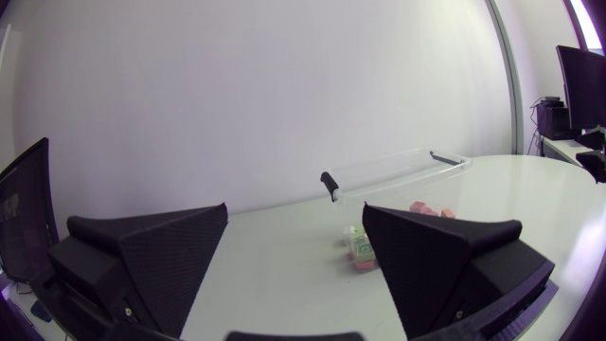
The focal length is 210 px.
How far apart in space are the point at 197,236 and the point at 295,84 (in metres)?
0.706

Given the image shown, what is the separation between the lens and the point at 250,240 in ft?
1.846

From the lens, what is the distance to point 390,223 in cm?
7.7

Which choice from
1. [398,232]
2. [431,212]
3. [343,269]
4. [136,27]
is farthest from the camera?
[136,27]

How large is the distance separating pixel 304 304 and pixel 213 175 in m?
0.573

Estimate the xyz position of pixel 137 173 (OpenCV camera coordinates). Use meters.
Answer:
(-0.650, 0.080, 0.720)

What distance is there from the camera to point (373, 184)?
1.560ft

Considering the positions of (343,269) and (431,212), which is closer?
(431,212)

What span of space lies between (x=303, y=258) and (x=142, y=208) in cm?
74.3

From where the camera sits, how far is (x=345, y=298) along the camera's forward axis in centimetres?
29.7

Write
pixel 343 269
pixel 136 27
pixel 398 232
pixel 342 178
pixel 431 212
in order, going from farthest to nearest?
pixel 136 27 → pixel 342 178 → pixel 343 269 → pixel 431 212 → pixel 398 232

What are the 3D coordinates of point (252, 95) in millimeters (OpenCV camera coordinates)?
(-145, -206, 715)

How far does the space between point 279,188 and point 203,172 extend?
29.1cm

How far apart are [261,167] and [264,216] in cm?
17.4

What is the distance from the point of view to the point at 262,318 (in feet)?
0.922

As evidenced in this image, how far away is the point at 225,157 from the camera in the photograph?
29.20 inches

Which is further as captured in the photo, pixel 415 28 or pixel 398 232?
pixel 415 28

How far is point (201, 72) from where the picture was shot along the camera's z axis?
0.686 m

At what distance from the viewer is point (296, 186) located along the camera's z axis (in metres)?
0.778

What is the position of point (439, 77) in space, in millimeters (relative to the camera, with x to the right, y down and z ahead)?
(654, -347, 758)

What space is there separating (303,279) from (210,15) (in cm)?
89.2

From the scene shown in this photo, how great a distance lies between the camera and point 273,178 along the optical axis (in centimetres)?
76.7

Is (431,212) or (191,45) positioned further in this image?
(191,45)
